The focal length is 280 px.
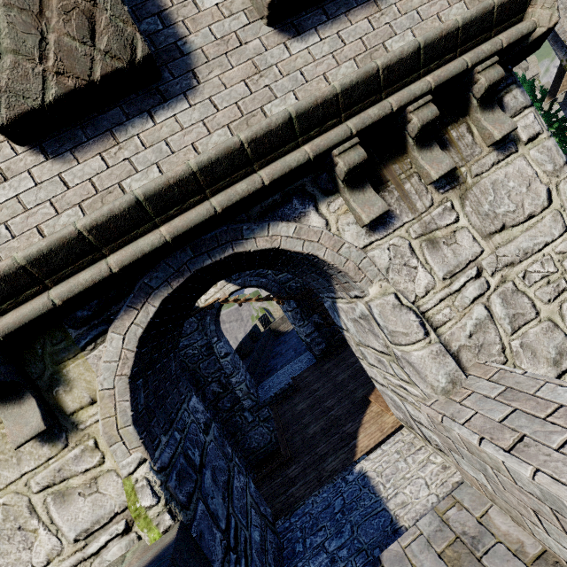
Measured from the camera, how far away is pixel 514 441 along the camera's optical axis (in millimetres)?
2254

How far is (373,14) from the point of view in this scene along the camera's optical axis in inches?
115

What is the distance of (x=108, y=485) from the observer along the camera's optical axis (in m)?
2.78

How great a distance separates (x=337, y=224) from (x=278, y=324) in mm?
18734

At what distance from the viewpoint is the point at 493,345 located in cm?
342

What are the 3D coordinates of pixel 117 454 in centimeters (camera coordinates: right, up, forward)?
(-161, -165, 275)

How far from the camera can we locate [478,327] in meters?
3.41

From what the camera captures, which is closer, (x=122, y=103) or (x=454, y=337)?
(x=122, y=103)

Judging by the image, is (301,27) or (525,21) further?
(525,21)

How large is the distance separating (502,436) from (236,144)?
3402 mm

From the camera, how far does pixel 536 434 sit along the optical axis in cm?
221

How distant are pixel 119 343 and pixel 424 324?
126 inches

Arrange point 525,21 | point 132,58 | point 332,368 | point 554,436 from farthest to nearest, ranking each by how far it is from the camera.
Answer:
point 332,368
point 525,21
point 132,58
point 554,436

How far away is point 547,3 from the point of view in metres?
3.21

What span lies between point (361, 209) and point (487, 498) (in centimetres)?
330

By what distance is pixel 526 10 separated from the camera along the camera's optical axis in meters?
3.30

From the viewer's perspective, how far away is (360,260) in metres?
3.18

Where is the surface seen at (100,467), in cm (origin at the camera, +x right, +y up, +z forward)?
(-179, -180, 278)

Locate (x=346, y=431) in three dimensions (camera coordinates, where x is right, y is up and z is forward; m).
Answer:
(1.37, -3.21, 6.13)

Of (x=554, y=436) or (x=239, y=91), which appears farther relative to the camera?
(x=239, y=91)

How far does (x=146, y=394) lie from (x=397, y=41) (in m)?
4.66

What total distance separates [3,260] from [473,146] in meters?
5.05

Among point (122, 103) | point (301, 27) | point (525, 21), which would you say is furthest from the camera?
point (525, 21)
